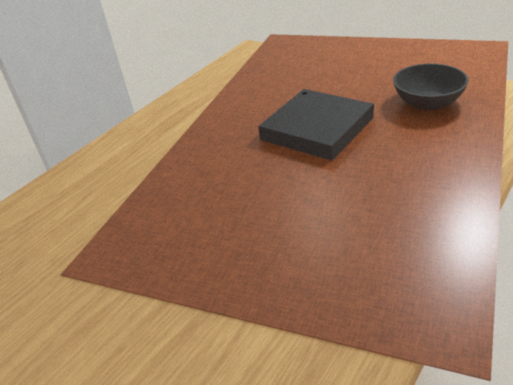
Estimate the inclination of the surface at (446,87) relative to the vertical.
approximately 43 degrees
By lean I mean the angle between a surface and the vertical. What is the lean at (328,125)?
approximately 90 degrees
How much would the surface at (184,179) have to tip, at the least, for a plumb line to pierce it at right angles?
approximately 0 degrees
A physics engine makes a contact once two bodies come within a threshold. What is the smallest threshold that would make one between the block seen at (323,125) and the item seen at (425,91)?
approximately 3.6 cm
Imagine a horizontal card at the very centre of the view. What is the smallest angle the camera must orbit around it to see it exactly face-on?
approximately 52 degrees
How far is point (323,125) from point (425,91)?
approximately 17.6 cm
